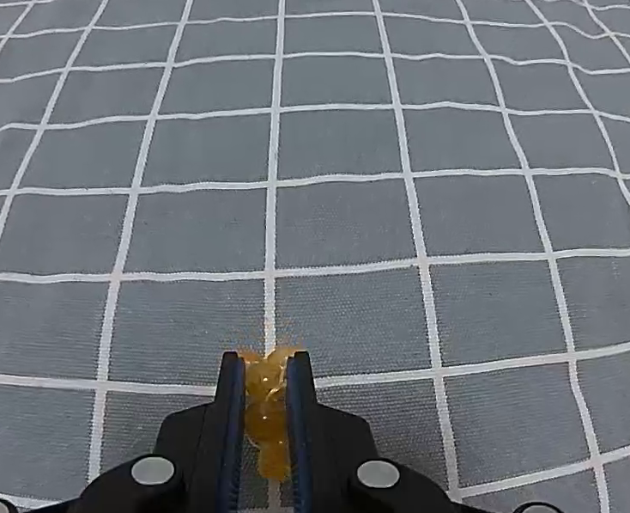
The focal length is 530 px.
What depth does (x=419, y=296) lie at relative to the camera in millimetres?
165

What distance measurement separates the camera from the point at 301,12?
0.247 metres

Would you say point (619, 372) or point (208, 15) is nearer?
point (619, 372)

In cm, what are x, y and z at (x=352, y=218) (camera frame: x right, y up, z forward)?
(1.3, 1.3, 17.9)

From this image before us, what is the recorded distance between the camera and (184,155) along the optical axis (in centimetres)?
19.1

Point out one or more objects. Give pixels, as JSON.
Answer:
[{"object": "small amber bead bracelet", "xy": [268, 412]}]

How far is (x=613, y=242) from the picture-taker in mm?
180

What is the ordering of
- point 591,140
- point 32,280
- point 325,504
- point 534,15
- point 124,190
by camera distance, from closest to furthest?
point 325,504
point 32,280
point 124,190
point 591,140
point 534,15

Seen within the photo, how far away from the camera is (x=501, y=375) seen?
153mm

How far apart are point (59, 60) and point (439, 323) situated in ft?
0.676

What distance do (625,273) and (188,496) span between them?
0.170 metres

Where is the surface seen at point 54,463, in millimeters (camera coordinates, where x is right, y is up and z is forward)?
(-73, -60, 130)

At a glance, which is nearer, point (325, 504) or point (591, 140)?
point (325, 504)

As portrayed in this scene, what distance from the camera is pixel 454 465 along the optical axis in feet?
0.455

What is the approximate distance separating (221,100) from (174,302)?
3.62 inches

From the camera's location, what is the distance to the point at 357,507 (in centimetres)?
7.6

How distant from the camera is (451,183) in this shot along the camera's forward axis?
19.0cm
